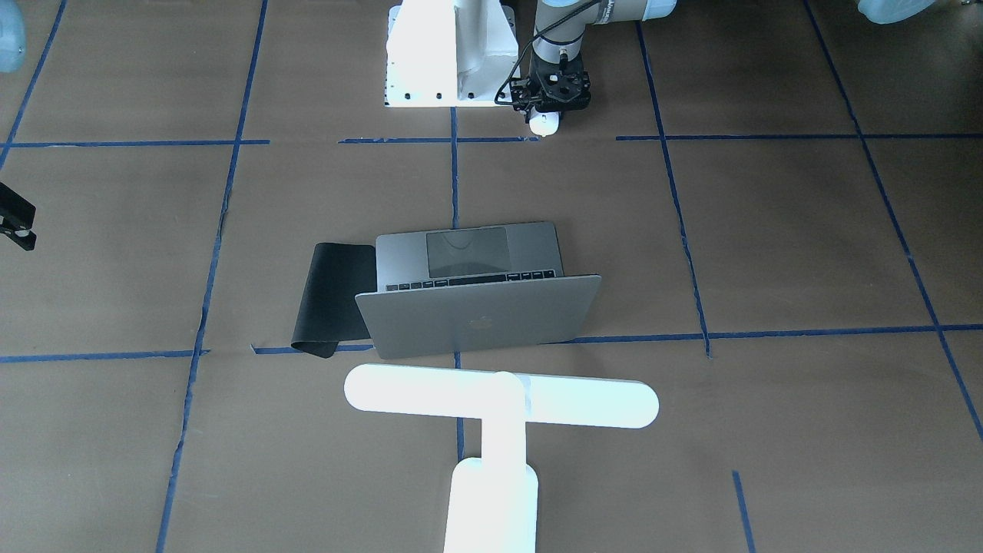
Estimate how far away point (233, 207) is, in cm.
91.9
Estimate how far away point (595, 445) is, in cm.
78.1
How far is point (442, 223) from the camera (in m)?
0.922
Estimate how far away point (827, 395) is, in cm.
82.4
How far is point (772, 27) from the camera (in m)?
1.160
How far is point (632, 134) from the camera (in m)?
1.022
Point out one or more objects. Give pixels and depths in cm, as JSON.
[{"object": "black mouse pad", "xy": [329, 314], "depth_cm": 83.9}, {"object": "grey laptop", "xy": [439, 293], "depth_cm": 65.0}, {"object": "white desk lamp", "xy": [492, 504], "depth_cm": 42.3}]
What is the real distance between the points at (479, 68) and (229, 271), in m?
0.598
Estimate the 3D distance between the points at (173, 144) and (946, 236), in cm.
141.7
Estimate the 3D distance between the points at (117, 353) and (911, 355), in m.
1.255
